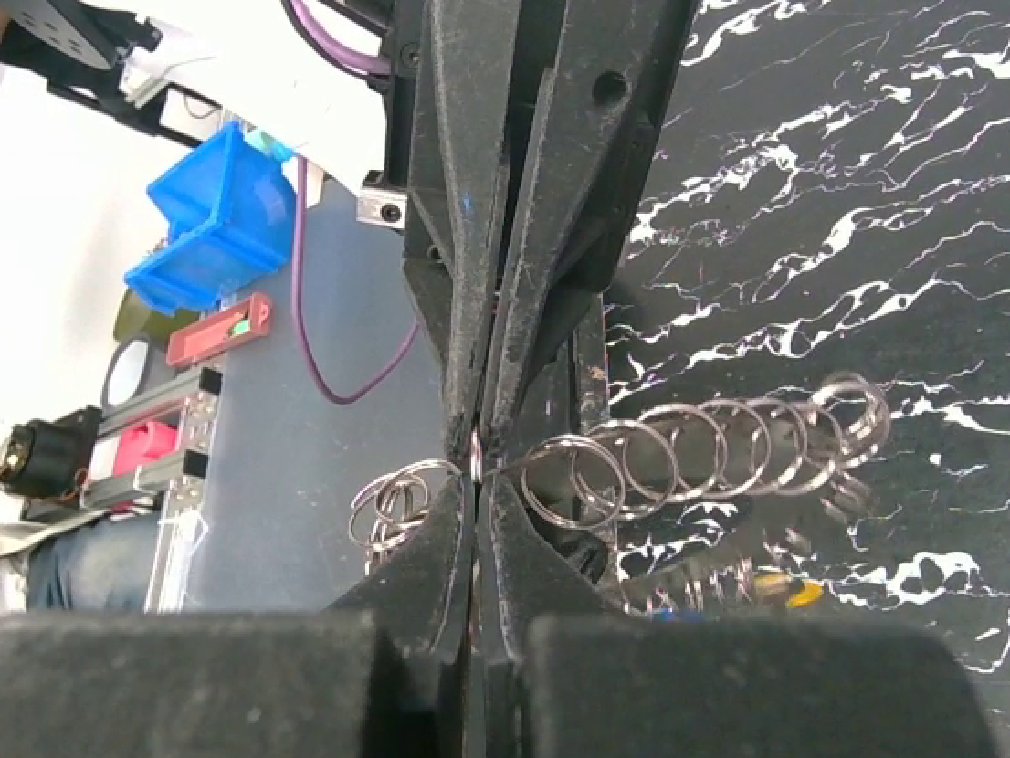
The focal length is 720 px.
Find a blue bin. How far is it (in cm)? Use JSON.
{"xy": [223, 198], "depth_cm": 82.2}
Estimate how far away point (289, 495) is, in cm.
73.4
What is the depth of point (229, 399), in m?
0.875
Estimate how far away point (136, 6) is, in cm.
32.7
